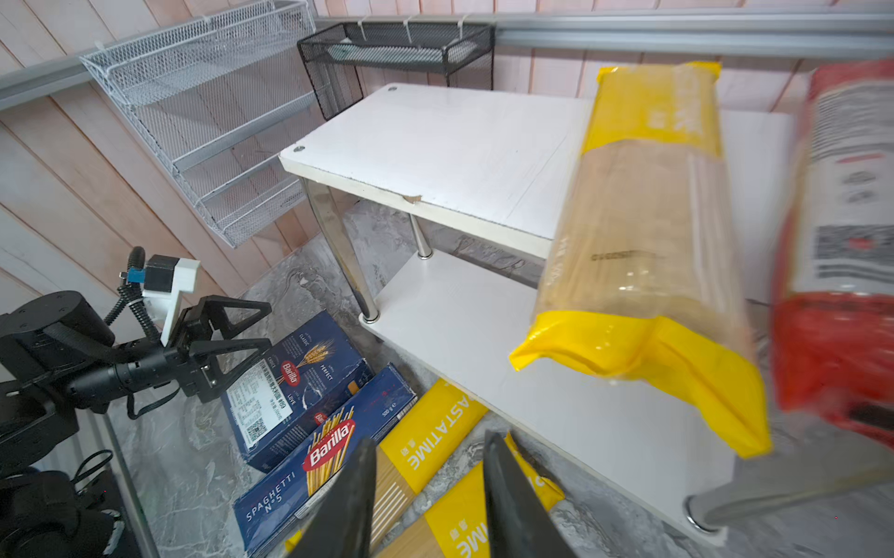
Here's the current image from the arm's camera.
Question: Is the Barilla box located at (312, 370) sitting left or right of the fingertips?
Answer: Left

Question: Forward distance along the tool axis, fingertips to the Barilla box located at (312, 370)? A rough figure will do.
Answer: 31 cm

